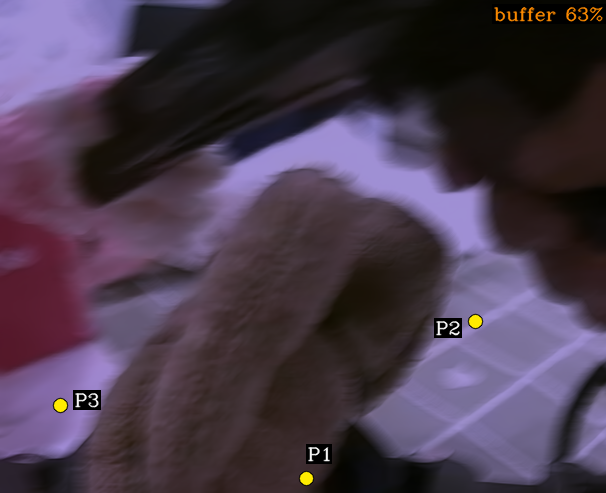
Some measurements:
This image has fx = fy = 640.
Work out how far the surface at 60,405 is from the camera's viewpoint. Estimated at 276 mm.
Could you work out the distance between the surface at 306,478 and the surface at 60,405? My estimate is 207 mm.
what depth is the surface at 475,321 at Approximately 335 mm.
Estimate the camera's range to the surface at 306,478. I'd estimate 106 mm.
